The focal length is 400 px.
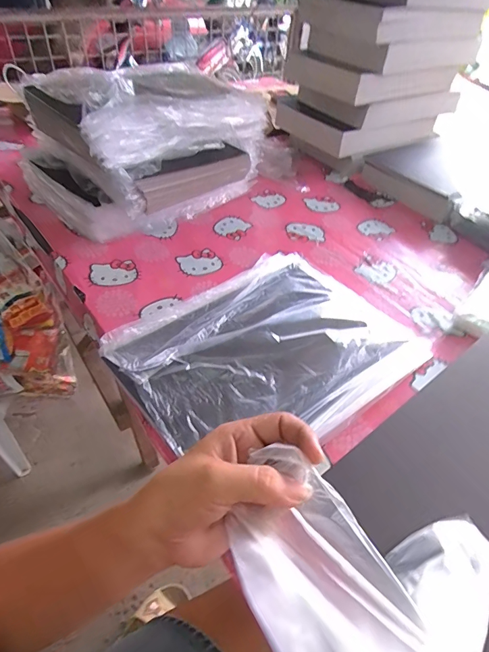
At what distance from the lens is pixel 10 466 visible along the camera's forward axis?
126.3 centimetres

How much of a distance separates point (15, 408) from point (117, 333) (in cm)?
114.6

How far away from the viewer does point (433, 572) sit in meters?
0.324

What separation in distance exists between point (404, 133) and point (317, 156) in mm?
240

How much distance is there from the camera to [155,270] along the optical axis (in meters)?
0.710

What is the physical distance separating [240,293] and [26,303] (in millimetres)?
708

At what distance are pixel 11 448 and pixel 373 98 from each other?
4.565 ft

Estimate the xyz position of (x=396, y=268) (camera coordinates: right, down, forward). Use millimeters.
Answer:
(296, -111, 780)

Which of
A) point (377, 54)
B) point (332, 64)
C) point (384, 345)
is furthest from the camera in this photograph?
point (332, 64)

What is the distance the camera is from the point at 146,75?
0.862m

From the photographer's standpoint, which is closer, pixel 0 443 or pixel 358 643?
pixel 358 643

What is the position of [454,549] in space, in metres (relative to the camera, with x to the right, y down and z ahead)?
(0.181, 0.194, 0.347)

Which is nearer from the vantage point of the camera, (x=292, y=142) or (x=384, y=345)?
(x=384, y=345)

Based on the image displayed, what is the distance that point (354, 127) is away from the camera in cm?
96.4

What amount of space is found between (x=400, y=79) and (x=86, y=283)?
859mm

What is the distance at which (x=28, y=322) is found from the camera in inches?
42.08

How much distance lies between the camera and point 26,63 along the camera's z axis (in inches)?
57.45

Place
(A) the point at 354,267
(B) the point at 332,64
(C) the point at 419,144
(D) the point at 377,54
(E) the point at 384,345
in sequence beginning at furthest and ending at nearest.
(C) the point at 419,144, (B) the point at 332,64, (D) the point at 377,54, (A) the point at 354,267, (E) the point at 384,345

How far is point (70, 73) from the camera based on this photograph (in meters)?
0.774

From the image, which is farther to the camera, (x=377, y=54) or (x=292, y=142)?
(x=292, y=142)

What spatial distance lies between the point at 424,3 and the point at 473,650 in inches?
42.99

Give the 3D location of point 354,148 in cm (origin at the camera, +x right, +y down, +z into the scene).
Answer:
(27.6, -44.8, 101.0)

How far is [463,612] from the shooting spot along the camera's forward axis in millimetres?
307
